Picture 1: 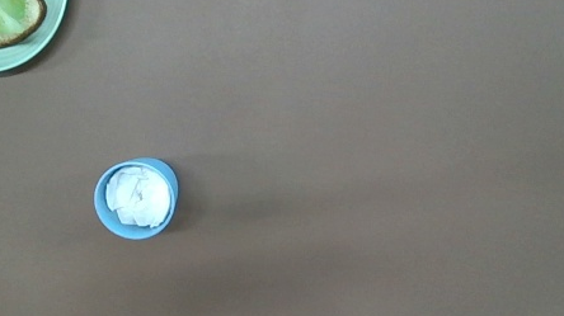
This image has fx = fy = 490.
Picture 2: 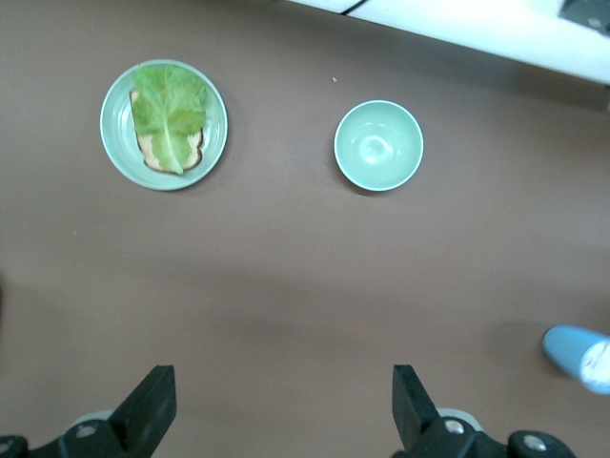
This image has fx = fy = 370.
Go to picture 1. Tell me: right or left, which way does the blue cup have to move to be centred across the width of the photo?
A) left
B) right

B

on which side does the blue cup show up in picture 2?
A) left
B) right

B

